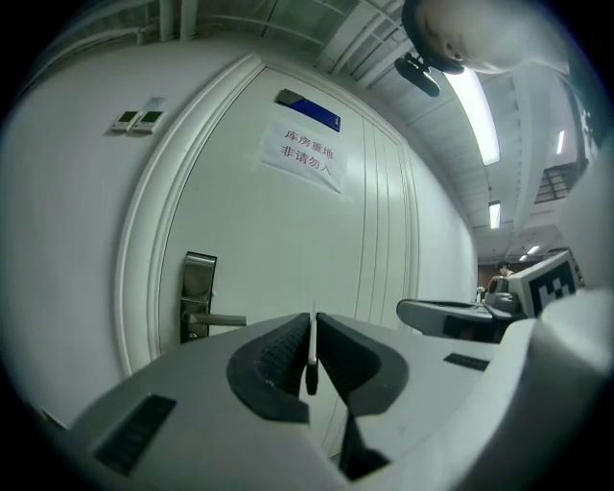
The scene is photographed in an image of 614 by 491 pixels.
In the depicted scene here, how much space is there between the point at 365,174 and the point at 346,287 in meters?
0.469

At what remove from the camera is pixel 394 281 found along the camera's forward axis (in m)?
0.578

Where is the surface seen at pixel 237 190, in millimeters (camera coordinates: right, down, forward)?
(-186, -139, 337)

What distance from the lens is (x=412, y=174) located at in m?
0.750

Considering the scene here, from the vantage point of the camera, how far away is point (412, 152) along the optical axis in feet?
2.866

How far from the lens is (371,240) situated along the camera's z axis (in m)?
0.532

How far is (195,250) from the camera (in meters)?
0.282

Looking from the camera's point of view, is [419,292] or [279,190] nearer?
[279,190]

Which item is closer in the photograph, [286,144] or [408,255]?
[286,144]

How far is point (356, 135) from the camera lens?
0.580 m

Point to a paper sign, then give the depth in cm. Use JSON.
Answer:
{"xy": [299, 153], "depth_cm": 42.8}

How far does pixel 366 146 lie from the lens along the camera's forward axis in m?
0.603

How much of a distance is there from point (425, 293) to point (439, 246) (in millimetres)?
445

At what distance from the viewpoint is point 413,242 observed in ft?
2.173

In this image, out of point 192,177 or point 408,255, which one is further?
point 408,255

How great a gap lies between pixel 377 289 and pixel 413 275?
27.8 centimetres

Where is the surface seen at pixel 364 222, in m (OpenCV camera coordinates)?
(0.204, -0.080, 0.523)

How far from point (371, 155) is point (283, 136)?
44.1 cm

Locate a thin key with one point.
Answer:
[312,350]
